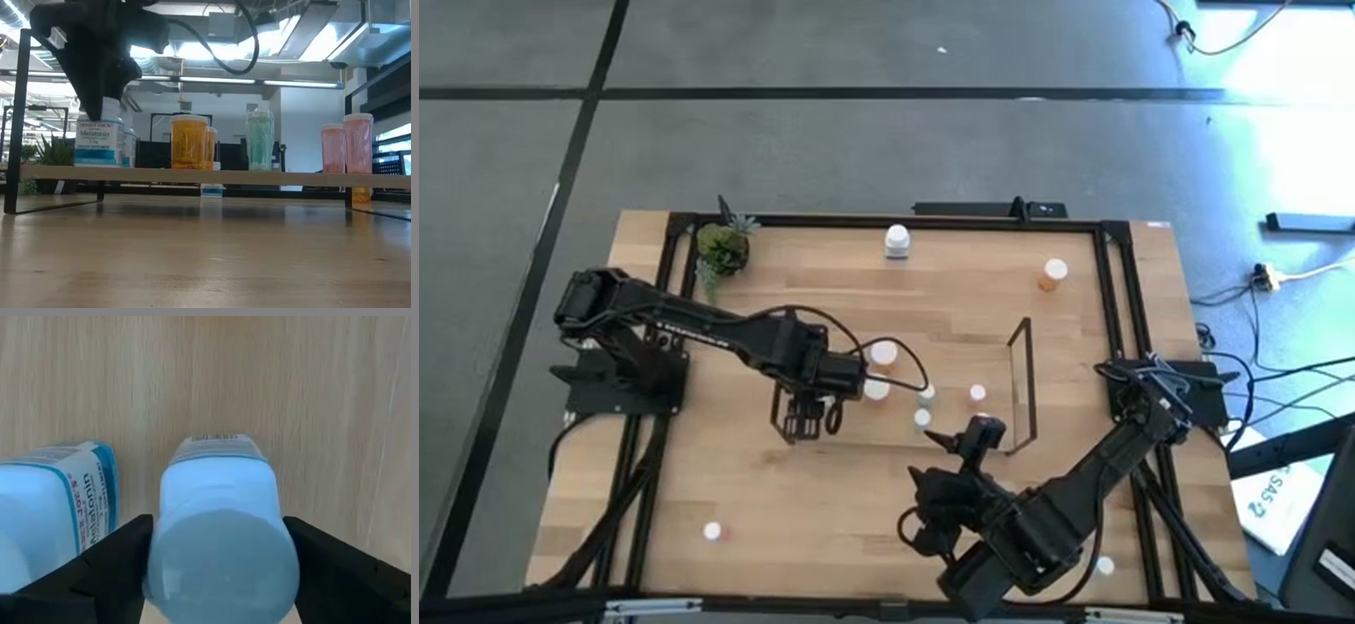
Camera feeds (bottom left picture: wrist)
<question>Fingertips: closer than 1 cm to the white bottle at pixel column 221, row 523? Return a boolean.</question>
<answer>False</answer>
